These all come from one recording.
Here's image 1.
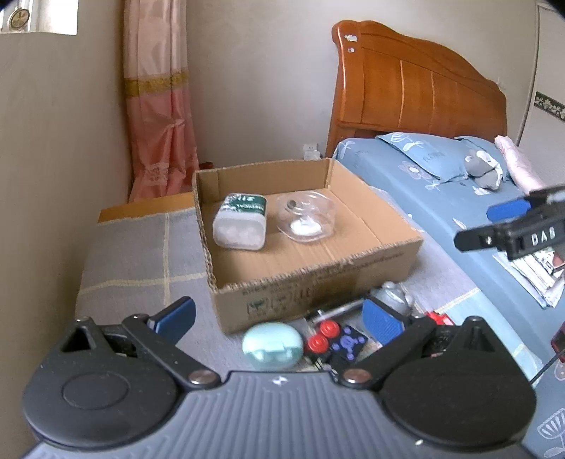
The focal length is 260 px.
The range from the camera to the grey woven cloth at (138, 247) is 34 cm.
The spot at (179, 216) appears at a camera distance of 41 cm.
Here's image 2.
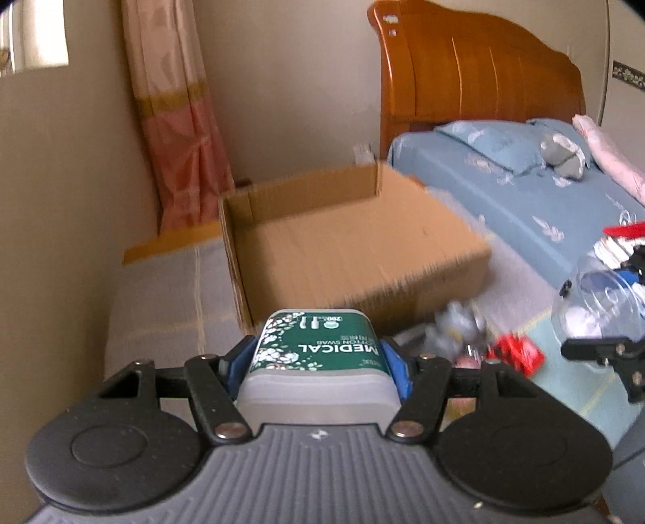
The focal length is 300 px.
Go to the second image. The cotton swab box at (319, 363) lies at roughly 11 cm from the camera.
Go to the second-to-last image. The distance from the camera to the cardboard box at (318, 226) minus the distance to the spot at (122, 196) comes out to -36 cm.
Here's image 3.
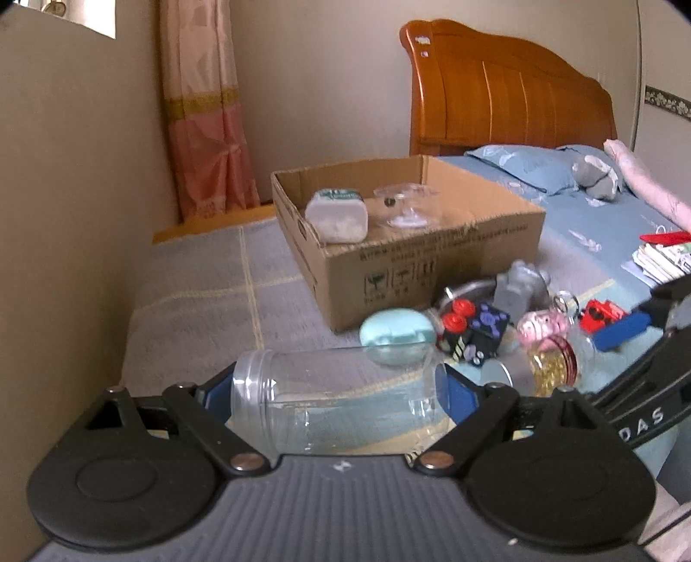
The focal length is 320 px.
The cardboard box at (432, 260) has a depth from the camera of 25 cm.
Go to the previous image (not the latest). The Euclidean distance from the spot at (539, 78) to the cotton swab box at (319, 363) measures 194 cm.
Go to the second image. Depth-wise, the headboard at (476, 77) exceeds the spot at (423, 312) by 75 cm.
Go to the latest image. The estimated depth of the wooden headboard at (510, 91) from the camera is 113 cm.
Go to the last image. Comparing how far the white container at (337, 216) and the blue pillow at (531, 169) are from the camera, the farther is the blue pillow.
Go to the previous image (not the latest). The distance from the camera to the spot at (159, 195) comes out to 88 cm.
